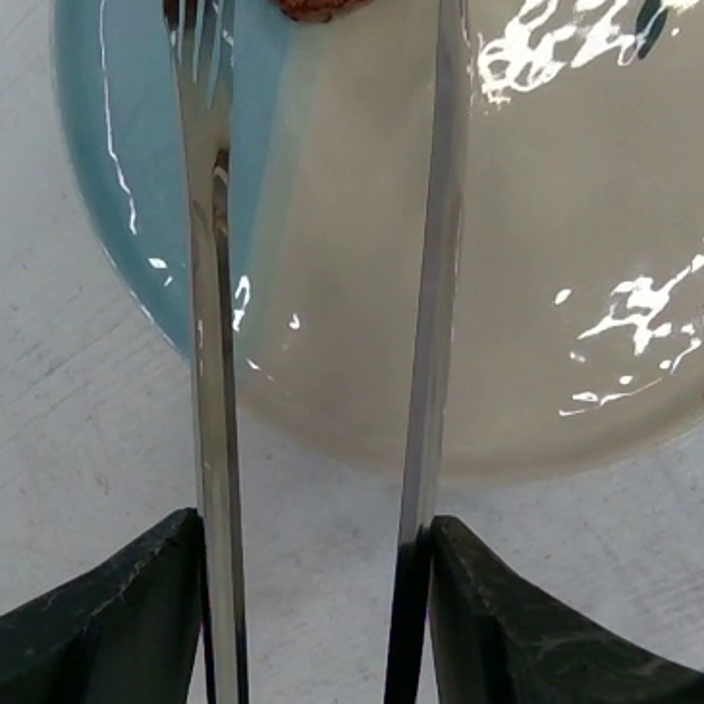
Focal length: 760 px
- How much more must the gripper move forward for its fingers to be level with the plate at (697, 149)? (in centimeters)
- About 8.5 centimeters along the axis.
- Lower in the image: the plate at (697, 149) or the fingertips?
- The fingertips are lower in the image.
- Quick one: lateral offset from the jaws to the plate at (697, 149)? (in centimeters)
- My estimate is 8.9 centimeters right.
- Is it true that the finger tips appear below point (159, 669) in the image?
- No.
